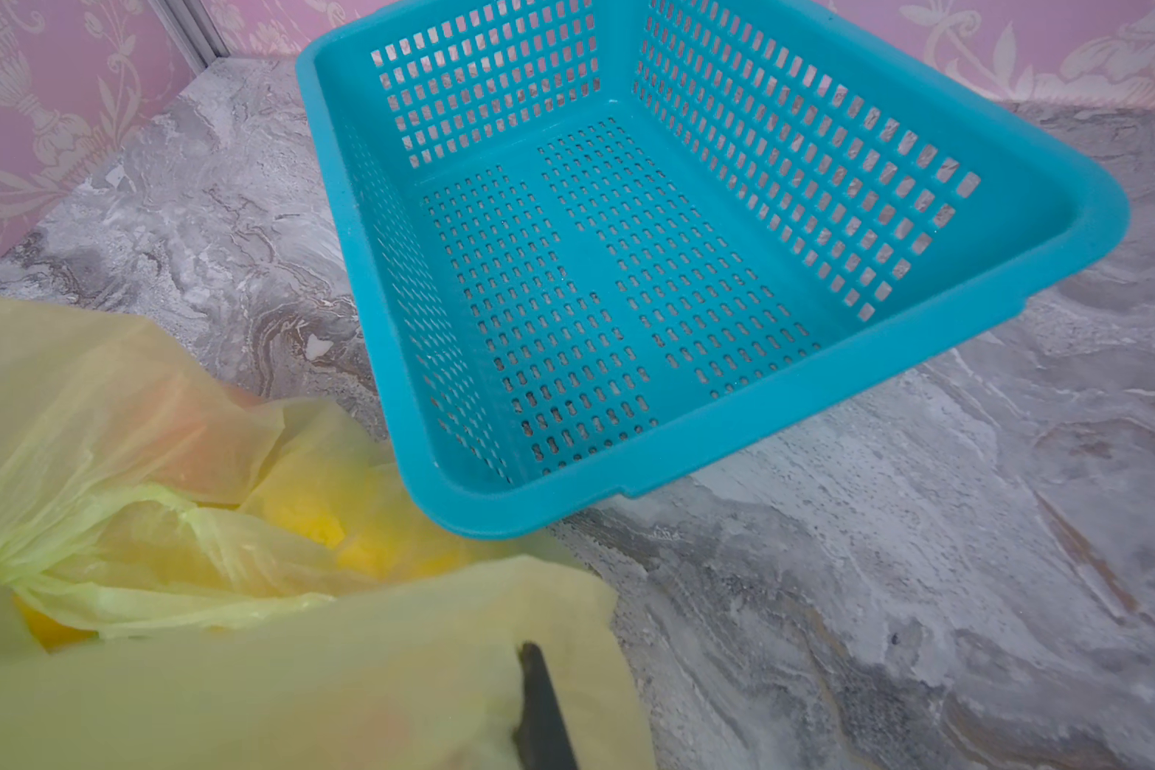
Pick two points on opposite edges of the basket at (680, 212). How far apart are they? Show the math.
True size ≈ 26.1 cm
Edge pixels: (359, 311), (946, 79)
Size in pixels = √((946 − 359)² + (311 − 79)²) = 631 px
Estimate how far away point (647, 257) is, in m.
0.327
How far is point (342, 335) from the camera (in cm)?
34.2
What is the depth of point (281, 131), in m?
0.490
